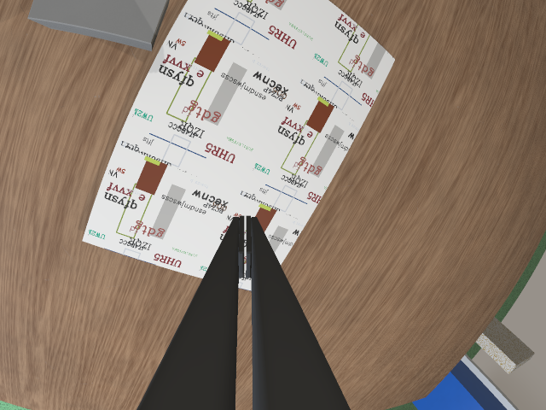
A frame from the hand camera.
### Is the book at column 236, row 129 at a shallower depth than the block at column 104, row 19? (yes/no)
No

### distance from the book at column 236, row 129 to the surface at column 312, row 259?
I get 0.150 metres.

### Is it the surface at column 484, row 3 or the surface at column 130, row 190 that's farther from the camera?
The surface at column 484, row 3 sits farther back.

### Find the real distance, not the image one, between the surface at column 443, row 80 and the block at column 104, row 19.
Straight line: 0.305 metres.

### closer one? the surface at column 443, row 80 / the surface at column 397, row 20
The surface at column 397, row 20 is closer.

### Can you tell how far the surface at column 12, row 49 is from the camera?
Around 0.129 metres.

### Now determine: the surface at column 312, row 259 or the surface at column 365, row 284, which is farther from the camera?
Farther: the surface at column 365, row 284

